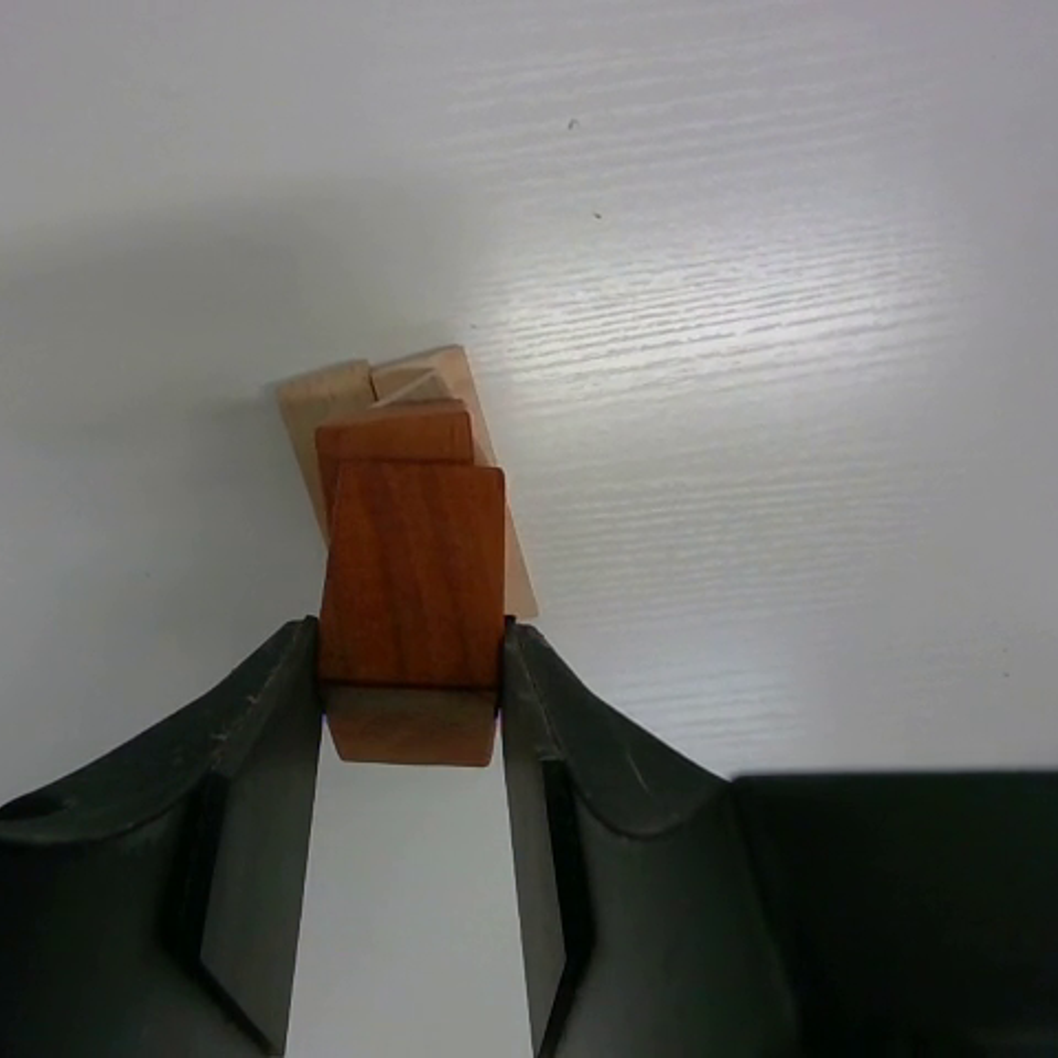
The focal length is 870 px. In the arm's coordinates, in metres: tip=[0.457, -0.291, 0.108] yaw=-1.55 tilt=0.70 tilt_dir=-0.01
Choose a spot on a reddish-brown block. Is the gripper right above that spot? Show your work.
Reddish-brown block: pixel (413, 569)
Spot straight below the gripper: (410, 637)
Offset right in the image ≈ 0.001 m
Offset up in the image ≈ 0.014 m
Image right, in the arm's axes = (cos(yaw), sin(yaw)) = (cos(-1.55), sin(-1.55)) = (0.021, -1.000)
Image up, in the arm's axes = (-sin(yaw), cos(yaw)) = (1.000, 0.021)
Move = offset right × image right + offset up × image up = 0.001 × (0.021, -1.000) + 0.014 × (1.000, 0.021) = (0.014, -0.001) m
New position = tip + move = (0.457, -0.291) + (0.014, -0.001) = (0.471, -0.292) m
Length of the move = √(0.014² + (-0.001)²) = 0.014 m
Lined up (within 0.02 m)? 0.014 < 0.02, so yes
